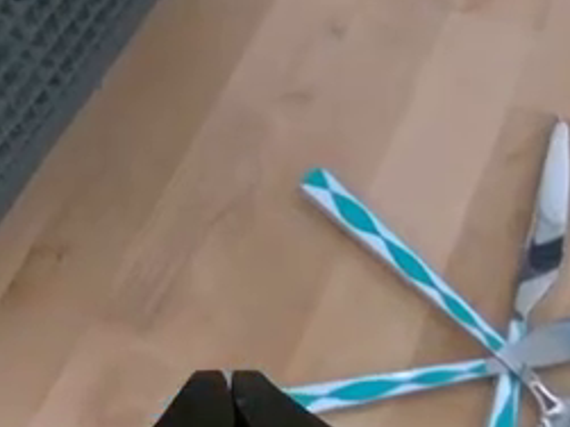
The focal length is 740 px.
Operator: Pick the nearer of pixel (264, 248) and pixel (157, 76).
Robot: pixel (264, 248)
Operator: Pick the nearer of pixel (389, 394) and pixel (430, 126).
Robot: pixel (389, 394)
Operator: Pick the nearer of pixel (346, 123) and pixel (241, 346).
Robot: pixel (241, 346)
